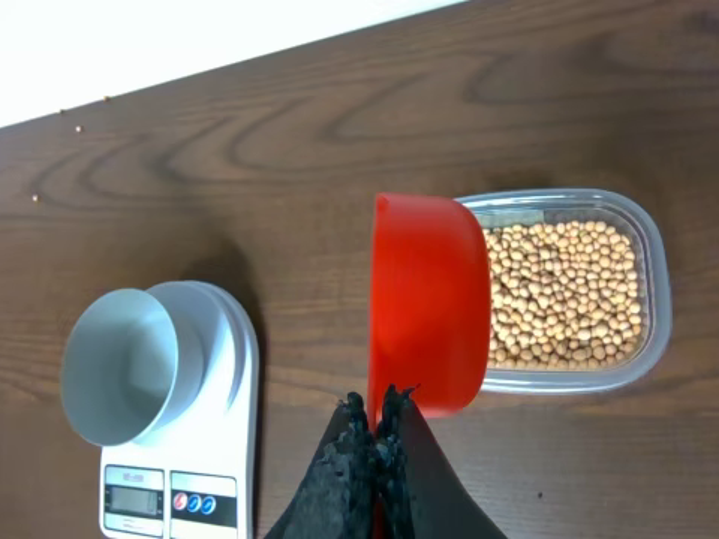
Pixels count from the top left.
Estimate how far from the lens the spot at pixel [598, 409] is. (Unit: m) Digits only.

0.322

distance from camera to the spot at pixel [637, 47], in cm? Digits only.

36.7

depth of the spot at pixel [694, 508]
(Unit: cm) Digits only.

29.2

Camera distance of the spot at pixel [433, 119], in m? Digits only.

0.416

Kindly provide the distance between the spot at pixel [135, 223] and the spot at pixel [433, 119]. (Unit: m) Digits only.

0.327

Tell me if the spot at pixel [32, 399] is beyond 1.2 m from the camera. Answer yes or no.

no

